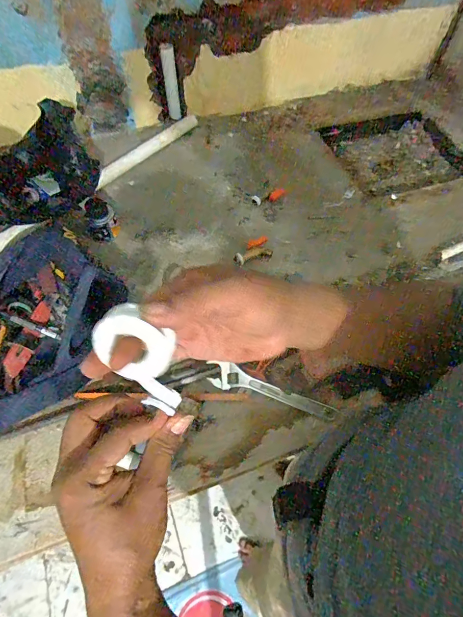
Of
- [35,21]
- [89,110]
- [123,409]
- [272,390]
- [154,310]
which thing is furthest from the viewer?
[89,110]

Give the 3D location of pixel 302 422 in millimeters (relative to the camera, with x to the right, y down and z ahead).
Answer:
(126, 204, 631)

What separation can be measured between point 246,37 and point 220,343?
3.067 ft

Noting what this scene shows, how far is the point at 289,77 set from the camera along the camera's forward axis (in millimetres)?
1002

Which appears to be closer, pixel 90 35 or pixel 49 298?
pixel 49 298

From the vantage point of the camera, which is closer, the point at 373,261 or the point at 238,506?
the point at 373,261

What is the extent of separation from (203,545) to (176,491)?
748 millimetres

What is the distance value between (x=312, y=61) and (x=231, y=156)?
13.13 inches

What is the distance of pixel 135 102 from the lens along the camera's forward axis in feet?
2.984

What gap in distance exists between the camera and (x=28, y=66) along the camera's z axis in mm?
780

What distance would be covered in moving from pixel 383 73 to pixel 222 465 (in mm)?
993

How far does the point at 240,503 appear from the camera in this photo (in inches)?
47.17

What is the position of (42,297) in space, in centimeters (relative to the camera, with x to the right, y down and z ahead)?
(-35.4, -2.0, 65.9)

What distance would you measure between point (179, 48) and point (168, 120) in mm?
171

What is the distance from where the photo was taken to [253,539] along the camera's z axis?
3.800 feet

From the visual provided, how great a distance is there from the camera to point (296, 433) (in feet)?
2.064

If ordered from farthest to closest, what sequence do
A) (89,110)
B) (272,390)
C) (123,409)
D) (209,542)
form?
(209,542), (89,110), (272,390), (123,409)

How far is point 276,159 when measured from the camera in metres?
0.996

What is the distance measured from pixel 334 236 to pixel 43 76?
2.478 feet

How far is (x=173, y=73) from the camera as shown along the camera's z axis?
88.8 centimetres

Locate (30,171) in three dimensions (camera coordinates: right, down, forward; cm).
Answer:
(-37.0, -25.3, 65.1)

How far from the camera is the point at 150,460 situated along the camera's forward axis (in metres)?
0.281
